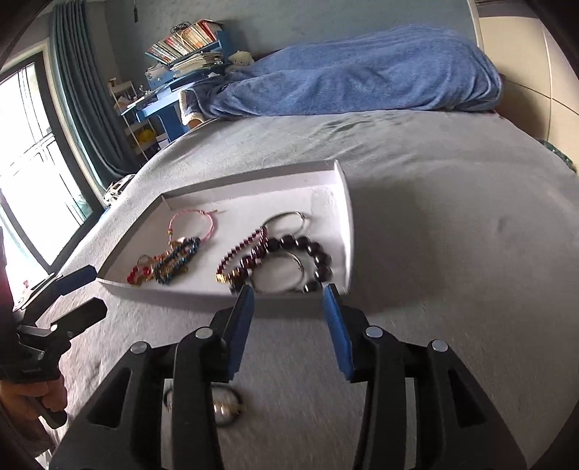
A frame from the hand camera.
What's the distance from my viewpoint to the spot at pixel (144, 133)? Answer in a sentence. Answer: Measured from the camera, the spot at pixel (144, 133) is 65.9 in away.
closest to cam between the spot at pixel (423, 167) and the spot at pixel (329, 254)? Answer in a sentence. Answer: For the spot at pixel (423, 167) versus the spot at pixel (329, 254), closer to the camera is the spot at pixel (329, 254).
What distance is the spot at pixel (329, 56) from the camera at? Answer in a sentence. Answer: The spot at pixel (329, 56) lies at roughly 28.6 in from the camera.
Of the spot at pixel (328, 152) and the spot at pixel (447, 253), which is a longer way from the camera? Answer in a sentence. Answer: Comparing how far the spot at pixel (328, 152) and the spot at pixel (447, 253) are from the camera, the farther is the spot at pixel (328, 152).
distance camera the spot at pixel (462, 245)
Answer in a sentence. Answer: Seen from the camera, the spot at pixel (462, 245) lies at a depth of 6.5 in.
